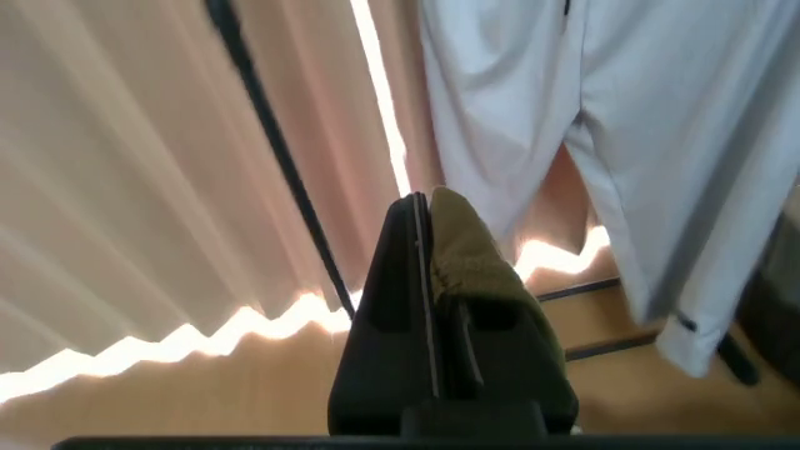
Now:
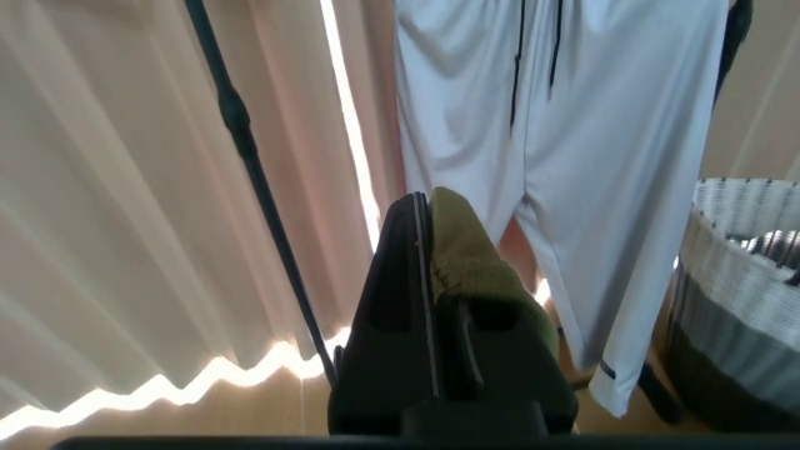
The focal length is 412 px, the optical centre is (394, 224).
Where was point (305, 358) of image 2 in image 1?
[332, 309]
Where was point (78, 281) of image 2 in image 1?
[94, 229]
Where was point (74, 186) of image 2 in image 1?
[75, 126]
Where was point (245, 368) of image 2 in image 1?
[272, 318]
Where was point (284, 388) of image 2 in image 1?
[314, 341]
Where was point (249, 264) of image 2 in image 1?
[268, 211]
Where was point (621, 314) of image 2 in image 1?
[703, 255]
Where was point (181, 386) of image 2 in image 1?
[209, 335]
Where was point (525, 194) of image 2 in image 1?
[580, 111]
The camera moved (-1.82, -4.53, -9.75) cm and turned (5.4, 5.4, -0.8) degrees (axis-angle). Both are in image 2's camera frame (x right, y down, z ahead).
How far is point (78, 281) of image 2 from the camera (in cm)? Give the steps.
In image 1: (94, 229)
Lens distortion: small
Without the rotation = (94, 229) rotated by (-5.4, -5.4, 0.8) degrees = (28, 265)
Parallax in x = 28 - 78 = -50 px
Pixels from centre = 28 - 394 = -366 px
Depth = (focal length * move right - pixels from centre * move ahead) / parallax = (412 * (-1.82) - (-366) * (-9.75)) / (-50) = (-749.84 - 3568.5) / (-50) = -4318.34 / (-50) = 86.4 cm
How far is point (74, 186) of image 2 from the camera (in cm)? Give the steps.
In image 1: (75, 126)
Lens distortion: small
Without the rotation = (75, 126) rotated by (-5.4, -5.4, 0.8) degrees = (16, 155)
Parallax in x = 16 - 74 = -58 px
Pixels from centre = 16 - 394 = -378 px
Depth = (focal length * move right - pixels from centre * move ahead) / parallax = (412 * (-1.82) - (-378) * (-9.75)) / (-58) = (-749.84 - 3685.5) / (-58) = -4435.34 / (-58) = 76.5 cm
